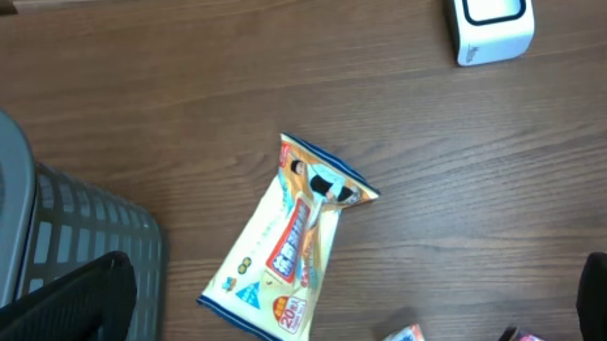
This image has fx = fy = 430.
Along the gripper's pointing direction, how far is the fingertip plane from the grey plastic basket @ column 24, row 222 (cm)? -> About 12.7 cm, forward only.
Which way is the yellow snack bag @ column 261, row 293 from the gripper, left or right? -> Looks like left.
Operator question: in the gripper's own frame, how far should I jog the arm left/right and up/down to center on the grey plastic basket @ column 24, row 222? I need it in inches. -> You'd move 7.5 in to the left and 3.5 in down.
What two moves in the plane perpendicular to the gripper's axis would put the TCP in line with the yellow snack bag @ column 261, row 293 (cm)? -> The in-plane displacement from the gripper axis to the yellow snack bag @ column 261, row 293 amounts to 9.5 cm to the left and 29.4 cm down.
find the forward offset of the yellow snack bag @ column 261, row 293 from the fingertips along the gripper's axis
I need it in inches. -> Roughly 10.4 in ahead of the tips.
